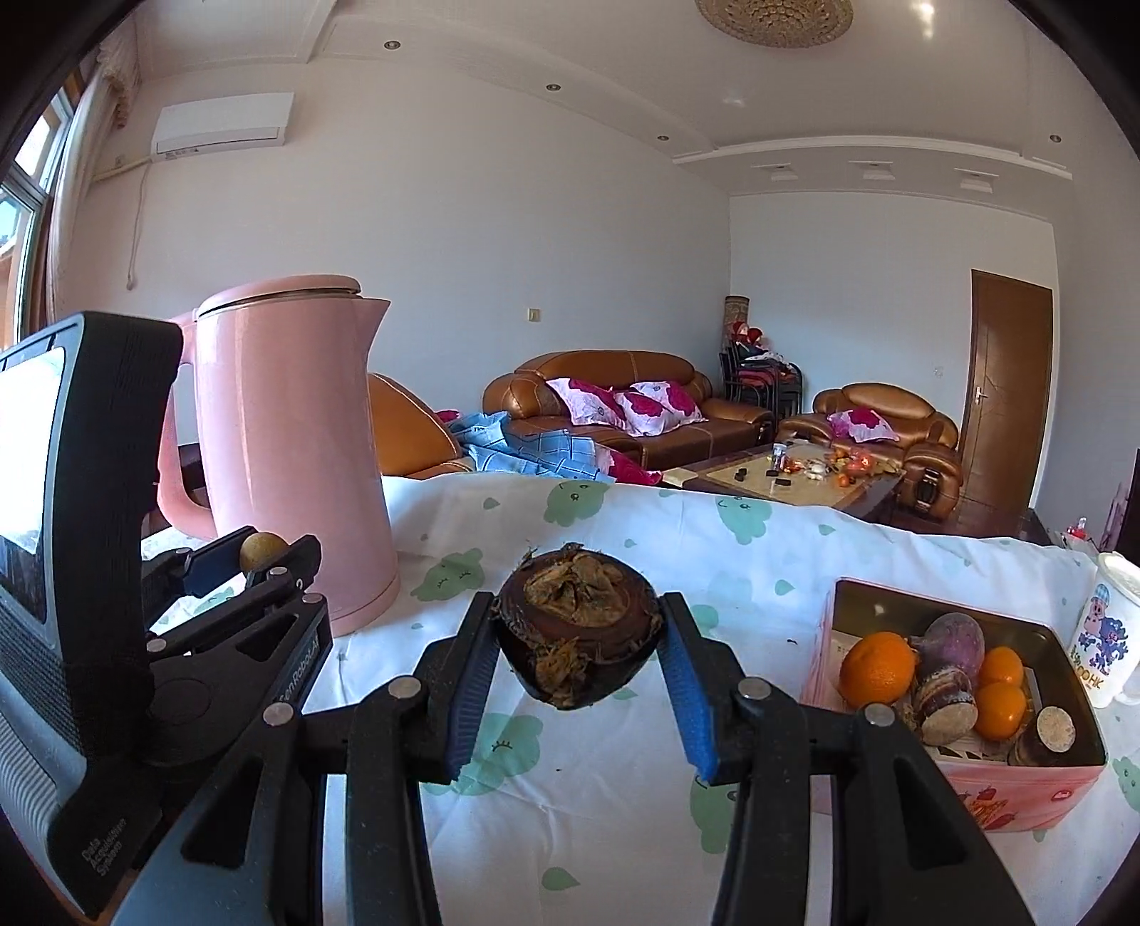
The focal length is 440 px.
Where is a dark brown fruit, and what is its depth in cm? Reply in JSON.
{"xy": [579, 625], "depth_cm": 9.9}
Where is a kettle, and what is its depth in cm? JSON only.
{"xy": [275, 352], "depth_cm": 19.5}
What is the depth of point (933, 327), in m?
2.74
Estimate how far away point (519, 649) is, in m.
0.10
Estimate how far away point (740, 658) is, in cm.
24.7
